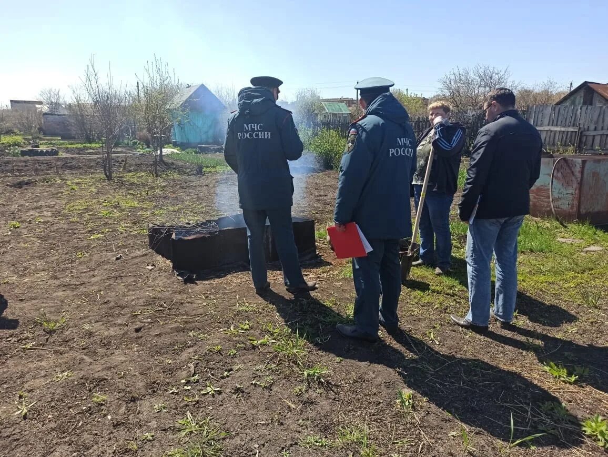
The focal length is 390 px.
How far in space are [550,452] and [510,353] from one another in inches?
39.2

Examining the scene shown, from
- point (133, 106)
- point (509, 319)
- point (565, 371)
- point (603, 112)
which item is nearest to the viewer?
point (565, 371)

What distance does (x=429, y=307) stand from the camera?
3752 mm

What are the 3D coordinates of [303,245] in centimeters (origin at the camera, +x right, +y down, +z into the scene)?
(0, 22, 510)

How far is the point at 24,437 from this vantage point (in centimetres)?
217

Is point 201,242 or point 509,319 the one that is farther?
point 201,242

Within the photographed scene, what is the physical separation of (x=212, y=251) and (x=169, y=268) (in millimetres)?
563

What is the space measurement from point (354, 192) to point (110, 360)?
2.14 meters

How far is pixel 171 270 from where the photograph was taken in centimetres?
453

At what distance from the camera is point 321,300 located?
3840mm

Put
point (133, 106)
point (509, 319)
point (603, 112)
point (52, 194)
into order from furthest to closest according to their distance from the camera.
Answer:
point (133, 106) → point (603, 112) → point (52, 194) → point (509, 319)

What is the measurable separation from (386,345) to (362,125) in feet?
5.50

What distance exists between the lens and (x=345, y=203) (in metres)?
2.82

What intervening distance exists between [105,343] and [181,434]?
4.33ft

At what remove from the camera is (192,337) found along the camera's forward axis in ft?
10.4

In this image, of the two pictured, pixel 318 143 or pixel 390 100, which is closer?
pixel 390 100

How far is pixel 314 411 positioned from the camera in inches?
92.9

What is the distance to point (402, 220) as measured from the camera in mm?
2840

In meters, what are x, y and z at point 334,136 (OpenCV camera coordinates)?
(1.21, -3.70, 15.83)

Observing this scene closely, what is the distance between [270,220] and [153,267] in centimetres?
181

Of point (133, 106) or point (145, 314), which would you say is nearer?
point (145, 314)

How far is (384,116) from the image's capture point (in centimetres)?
276

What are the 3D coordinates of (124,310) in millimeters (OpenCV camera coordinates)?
(-1655, 759, 3635)
